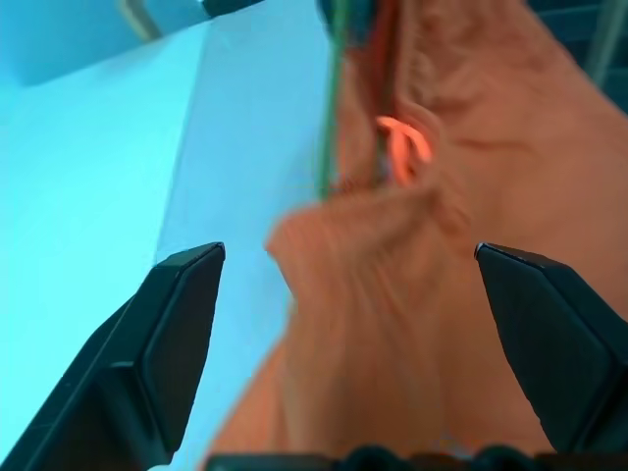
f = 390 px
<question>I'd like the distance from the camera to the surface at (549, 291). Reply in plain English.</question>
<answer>Looks like 2.9 inches.</answer>
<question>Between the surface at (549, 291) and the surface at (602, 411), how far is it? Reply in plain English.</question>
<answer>Around 0.9 inches.</answer>
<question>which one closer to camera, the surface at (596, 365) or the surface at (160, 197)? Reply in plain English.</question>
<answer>The surface at (596, 365) is closest.</answer>
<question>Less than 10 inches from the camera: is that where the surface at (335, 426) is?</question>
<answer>yes</answer>
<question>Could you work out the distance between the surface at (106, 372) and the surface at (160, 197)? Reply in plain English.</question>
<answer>Close to 16.0 inches.</answer>
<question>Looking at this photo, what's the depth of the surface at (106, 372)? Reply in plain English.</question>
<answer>It's about 2.3 inches away.</answer>
